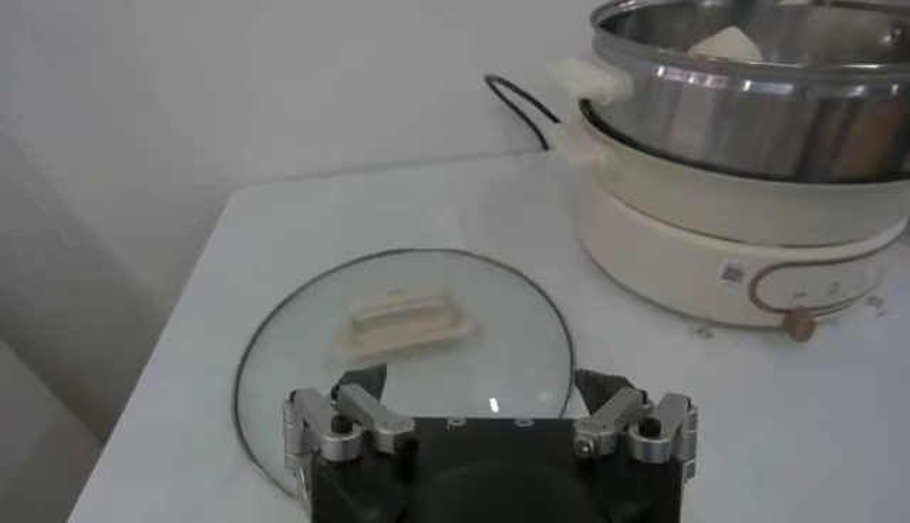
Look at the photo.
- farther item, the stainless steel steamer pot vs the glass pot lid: The glass pot lid.
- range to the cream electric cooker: 31.6 cm.
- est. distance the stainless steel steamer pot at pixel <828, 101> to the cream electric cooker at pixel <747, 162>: 5.4 cm.
